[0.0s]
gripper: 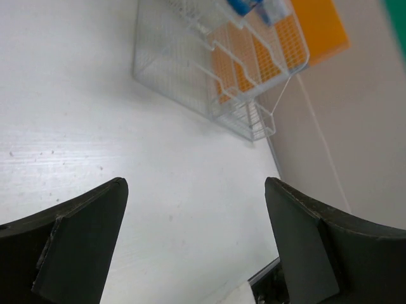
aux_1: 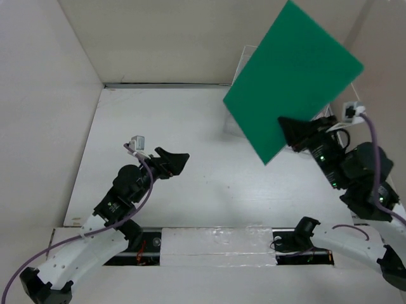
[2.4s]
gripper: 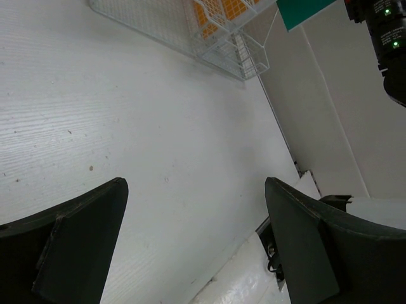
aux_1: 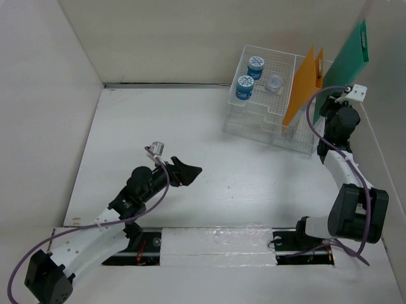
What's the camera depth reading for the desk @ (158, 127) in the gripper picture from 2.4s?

approx. 14.9 inches

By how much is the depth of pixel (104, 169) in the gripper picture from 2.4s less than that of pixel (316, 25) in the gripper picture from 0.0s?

9.7 inches

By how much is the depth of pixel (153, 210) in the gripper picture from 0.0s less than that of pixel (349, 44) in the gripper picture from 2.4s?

9.7 inches

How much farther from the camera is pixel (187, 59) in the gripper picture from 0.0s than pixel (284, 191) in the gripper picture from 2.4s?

20.1 inches

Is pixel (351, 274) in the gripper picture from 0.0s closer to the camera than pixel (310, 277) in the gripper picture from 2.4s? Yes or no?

yes

